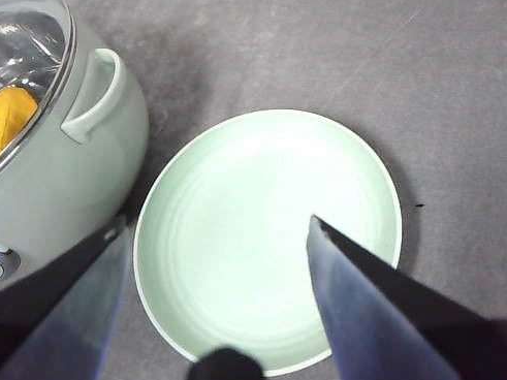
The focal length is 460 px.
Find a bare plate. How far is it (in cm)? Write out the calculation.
Location: (268, 236)
Endpoints: (180, 352), (345, 128)
Apparent size = sqrt((345 - 180)^2 + (352 - 128)^2) = 278 px
Physical size ≈ 19.7 cm
Depth = focal length * physical size / apparent size = 460 * 19.7 / 278 = 32.6 cm
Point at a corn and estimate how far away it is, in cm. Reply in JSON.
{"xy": [5, 125], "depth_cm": 40.6}
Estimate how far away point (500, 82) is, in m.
0.349
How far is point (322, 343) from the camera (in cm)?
29.0
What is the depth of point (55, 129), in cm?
32.1
